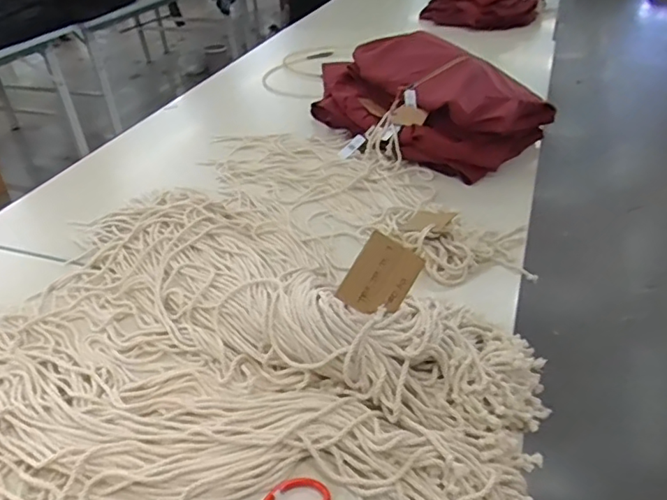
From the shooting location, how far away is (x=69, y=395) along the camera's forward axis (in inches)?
31.83

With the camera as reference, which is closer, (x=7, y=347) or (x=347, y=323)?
(x=347, y=323)

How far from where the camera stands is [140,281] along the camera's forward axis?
1.019 metres

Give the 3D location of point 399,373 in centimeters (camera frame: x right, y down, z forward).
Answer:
(8.9, 16.7, 74.6)

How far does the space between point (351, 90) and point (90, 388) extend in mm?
1007

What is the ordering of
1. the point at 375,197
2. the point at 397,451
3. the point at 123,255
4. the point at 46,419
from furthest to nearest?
the point at 375,197
the point at 123,255
the point at 46,419
the point at 397,451

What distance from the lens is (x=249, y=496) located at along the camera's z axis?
2.243ft

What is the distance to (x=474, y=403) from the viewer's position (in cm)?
73.4

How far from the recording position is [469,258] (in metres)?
1.037

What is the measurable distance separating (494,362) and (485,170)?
2.230 feet

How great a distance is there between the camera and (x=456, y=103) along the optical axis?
127.0cm

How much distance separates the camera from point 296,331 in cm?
79.6

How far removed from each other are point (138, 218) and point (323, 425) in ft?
2.095

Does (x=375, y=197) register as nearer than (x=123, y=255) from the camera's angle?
No

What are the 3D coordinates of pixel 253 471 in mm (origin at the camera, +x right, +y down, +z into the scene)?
(-102, 284, 704)

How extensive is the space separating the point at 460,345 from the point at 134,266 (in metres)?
0.633

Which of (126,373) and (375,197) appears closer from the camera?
(126,373)

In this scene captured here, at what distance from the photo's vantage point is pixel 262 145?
150.6 cm

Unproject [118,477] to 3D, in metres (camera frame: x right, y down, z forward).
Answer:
(-0.279, 0.295, 0.712)

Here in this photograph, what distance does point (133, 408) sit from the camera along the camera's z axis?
2.599ft

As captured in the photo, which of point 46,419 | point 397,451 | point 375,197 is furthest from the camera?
point 375,197

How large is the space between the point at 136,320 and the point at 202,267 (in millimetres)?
146

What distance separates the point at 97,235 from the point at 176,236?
199 millimetres
